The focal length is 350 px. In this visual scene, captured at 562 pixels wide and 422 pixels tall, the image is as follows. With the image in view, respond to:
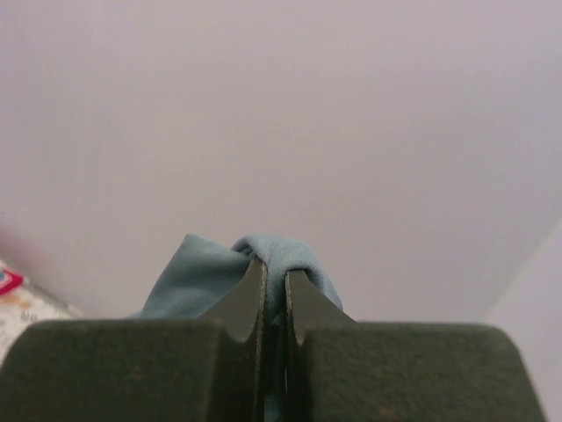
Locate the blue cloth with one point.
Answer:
[202,277]

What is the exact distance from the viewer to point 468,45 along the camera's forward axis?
47.4cm

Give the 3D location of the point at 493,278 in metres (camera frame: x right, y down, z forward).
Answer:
(0.342, 0.102, 0.552)

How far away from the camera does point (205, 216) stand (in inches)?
26.40

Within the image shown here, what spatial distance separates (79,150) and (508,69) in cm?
77.6

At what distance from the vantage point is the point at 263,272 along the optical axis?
11.8 centimetres

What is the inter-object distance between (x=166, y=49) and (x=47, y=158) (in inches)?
15.06

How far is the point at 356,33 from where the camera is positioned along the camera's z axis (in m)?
0.507

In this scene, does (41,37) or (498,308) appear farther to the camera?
(41,37)

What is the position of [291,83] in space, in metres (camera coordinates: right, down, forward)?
(0.016, -0.211, 0.552)

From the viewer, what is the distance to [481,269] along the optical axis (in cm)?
55.4

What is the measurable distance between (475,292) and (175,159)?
579mm

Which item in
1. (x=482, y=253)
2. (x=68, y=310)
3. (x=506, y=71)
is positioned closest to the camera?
(x=506, y=71)

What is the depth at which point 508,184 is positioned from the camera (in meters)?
0.507

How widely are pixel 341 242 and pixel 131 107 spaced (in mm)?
464

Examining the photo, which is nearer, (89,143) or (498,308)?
(498,308)

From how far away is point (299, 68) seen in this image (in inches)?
21.37

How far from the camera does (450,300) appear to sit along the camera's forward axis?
58.5 centimetres
